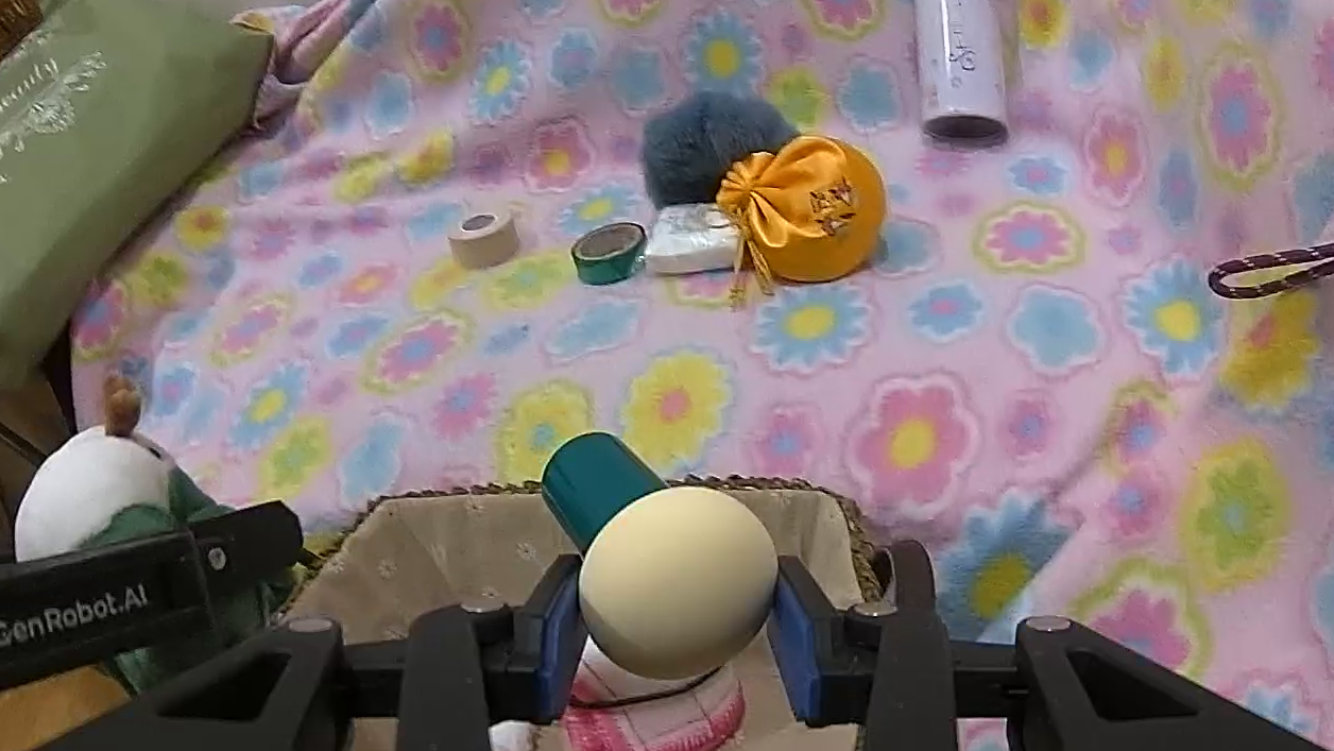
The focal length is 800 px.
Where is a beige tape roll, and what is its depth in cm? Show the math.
Location: (483, 234)
Endpoints: (450, 248), (517, 232)
Size in the image = sqrt((517 - 450)**2 + (248 - 232)**2) = 69 px
True size ~ 4.8 cm
Depth = focal length * true size / size in the image = 800 * 4.8 / 69 = 55.7 cm
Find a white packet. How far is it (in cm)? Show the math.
Location: (688, 244)
Endpoints: (647, 242), (739, 237)
Size in the image = sqrt((739 - 647)**2 + (242 - 237)**2) = 92 px
True size ~ 5.6 cm
Depth = focal length * true size / size in the image = 800 * 5.6 / 92 = 48.7 cm
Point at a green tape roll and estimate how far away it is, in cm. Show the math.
Location: (609, 255)
Endpoints: (575, 265), (647, 242)
Size in the image = sqrt((647 - 575)**2 + (265 - 242)**2) = 76 px
True size ~ 4.6 cm
Depth = focal length * true size / size in the image = 800 * 4.6 / 76 = 48.4 cm
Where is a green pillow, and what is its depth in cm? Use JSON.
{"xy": [14, 191], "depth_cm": 44.7}
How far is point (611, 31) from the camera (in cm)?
58.5
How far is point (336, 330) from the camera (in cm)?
50.1
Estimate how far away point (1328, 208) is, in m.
0.226
